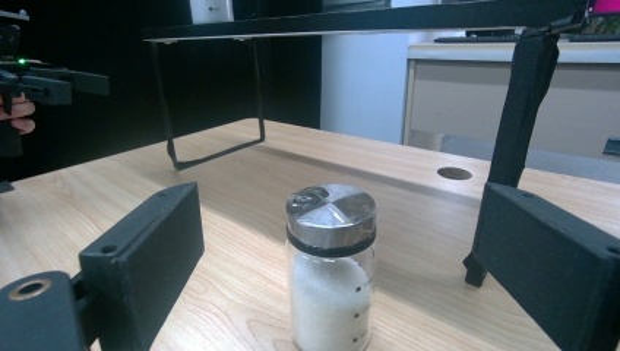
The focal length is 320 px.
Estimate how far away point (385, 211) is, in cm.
48.1
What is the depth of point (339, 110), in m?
1.999
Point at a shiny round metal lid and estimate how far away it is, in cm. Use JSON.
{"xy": [329, 208], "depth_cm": 22.8}
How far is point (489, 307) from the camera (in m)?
0.303
